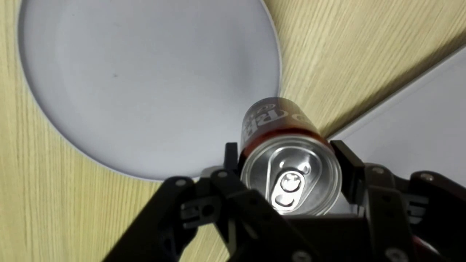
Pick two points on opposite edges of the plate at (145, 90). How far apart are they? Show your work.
True span ~ 26.3 cm
Edges: (31, 90), (279, 90)
Span in pixels = 279 - 31 = 248 px
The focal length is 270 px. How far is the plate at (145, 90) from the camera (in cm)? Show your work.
Depth = focal length * true span / span in pixels = 270 * 26.3 / 248 = 28.6 cm
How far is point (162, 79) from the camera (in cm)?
28.8
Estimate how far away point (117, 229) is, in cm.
39.9
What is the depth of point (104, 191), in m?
0.367
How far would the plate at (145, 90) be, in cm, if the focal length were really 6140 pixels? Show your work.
Depth = focal length * true span / span in pixels = 6140 * 26.3 / 248 = 651.1 cm
